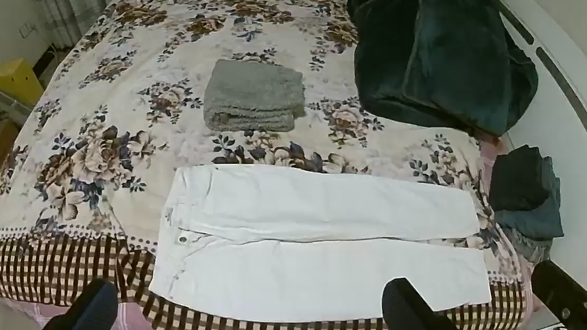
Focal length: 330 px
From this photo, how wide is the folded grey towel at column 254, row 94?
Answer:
~31.6 centimetres
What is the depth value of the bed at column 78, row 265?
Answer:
~78.8 centimetres
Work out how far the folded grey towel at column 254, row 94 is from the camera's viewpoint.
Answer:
~99.8 centimetres
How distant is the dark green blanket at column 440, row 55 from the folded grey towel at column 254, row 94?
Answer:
~65.5 centimetres
